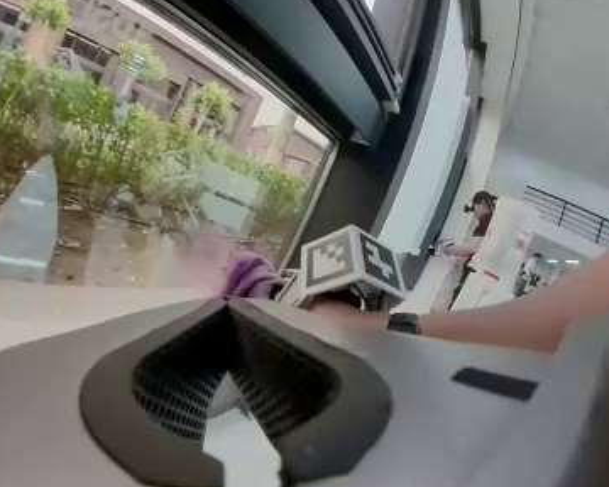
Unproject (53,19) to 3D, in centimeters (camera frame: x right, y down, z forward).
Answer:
(-19.1, -17.2, 8.4)

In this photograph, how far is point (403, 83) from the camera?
0.374m

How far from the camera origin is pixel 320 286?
0.250 m

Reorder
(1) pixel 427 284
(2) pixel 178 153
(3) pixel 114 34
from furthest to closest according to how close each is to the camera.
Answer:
(1) pixel 427 284, (2) pixel 178 153, (3) pixel 114 34

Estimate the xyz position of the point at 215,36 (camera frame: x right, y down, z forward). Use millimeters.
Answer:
(-74, -196, 180)

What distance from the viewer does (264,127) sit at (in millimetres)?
325

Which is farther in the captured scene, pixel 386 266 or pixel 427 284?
pixel 427 284

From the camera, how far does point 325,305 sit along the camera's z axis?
256mm

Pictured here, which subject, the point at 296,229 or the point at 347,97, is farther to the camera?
the point at 296,229

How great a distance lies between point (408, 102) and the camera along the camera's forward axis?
0.390m

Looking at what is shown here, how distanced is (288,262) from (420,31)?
1.628ft

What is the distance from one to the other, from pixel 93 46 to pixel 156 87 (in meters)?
0.075

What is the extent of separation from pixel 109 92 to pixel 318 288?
27.5 centimetres

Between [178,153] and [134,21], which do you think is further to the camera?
[178,153]

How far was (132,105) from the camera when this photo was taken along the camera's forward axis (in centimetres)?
18.5

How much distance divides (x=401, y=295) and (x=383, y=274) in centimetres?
3.1

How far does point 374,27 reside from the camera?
25.7 centimetres

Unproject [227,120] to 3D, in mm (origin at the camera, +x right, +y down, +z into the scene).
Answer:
(-90, -150, 278)

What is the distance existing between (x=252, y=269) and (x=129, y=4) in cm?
35.1

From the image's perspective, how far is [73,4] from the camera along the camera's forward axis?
0.088 metres

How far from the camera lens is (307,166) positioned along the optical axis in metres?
0.443

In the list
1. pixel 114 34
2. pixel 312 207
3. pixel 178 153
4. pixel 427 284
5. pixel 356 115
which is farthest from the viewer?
pixel 427 284

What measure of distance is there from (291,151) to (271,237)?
0.536ft
